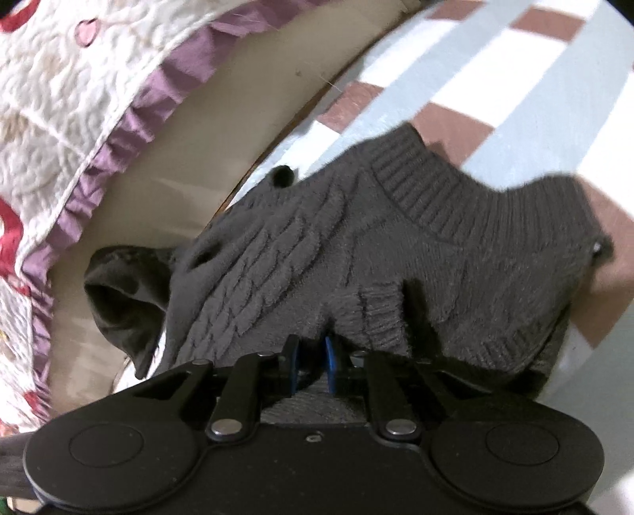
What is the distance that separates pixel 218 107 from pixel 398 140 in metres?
0.245

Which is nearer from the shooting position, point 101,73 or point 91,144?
point 101,73

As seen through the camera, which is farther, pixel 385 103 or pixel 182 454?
pixel 385 103

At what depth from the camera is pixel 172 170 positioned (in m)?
0.327

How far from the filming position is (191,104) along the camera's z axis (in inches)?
11.07

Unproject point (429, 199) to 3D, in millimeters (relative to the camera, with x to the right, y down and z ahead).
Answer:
(62, -38, 144)

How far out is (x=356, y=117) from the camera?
25.4cm

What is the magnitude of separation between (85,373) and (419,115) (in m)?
0.757

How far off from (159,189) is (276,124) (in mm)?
172

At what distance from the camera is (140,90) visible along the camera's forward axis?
214 millimetres

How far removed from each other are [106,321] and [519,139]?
0.475m

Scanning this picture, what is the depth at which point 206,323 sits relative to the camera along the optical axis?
0.735ft

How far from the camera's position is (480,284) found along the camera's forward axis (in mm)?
115

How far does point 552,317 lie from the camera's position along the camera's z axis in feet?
0.277

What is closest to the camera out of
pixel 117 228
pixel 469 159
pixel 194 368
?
pixel 194 368

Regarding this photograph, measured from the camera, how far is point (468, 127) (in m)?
0.165

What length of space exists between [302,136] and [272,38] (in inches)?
5.21

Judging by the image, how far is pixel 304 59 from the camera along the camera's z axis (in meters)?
0.292

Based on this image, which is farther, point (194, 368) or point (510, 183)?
point (510, 183)

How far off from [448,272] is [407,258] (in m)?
0.023

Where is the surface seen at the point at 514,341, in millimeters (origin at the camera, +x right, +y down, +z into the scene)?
(79, 27, 94)

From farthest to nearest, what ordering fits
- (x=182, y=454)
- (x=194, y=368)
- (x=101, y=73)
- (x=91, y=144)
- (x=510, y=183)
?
(x=91, y=144)
(x=101, y=73)
(x=510, y=183)
(x=194, y=368)
(x=182, y=454)

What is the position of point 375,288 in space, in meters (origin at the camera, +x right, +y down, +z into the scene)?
(0.031, 0.008, 0.141)
